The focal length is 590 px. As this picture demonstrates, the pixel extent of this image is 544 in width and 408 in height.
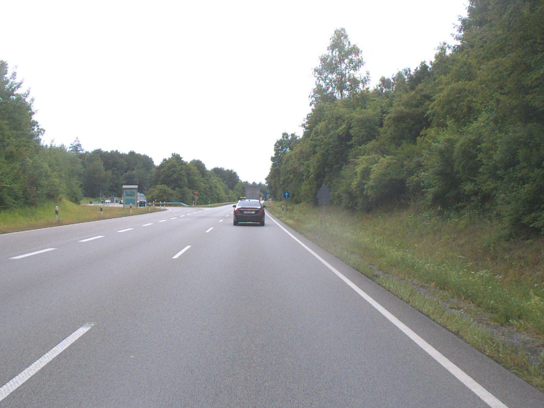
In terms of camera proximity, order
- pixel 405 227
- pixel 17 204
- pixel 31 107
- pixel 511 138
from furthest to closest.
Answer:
1. pixel 31 107
2. pixel 17 204
3. pixel 405 227
4. pixel 511 138

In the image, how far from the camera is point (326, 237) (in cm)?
2469

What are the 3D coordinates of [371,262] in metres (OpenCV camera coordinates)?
(2.55, 1.44, 15.23)

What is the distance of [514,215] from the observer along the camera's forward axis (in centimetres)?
1481

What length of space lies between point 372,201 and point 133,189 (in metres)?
50.4

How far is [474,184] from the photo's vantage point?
18928 mm

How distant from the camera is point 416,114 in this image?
3161 centimetres

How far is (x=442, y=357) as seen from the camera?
5835 mm

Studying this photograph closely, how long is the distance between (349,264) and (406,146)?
16.6 metres

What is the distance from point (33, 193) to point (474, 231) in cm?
3194

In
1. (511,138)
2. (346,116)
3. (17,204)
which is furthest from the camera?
(346,116)

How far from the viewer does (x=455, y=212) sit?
20200 millimetres

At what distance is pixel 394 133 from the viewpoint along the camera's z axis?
1263 inches

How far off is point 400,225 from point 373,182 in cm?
635

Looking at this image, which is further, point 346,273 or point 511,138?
point 511,138

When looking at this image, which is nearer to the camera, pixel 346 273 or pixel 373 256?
pixel 346 273

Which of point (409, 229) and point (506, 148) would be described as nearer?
point (506, 148)

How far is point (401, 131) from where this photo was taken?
31.6 m

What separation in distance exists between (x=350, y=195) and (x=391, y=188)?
8343 mm

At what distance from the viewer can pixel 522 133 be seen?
1515cm

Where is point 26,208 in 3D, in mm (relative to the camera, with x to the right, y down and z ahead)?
(-16367, 271, 39136)

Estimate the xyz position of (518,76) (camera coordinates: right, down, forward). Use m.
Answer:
(6.17, -3.05, 14.92)

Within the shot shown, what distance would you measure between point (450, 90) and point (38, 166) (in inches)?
1227
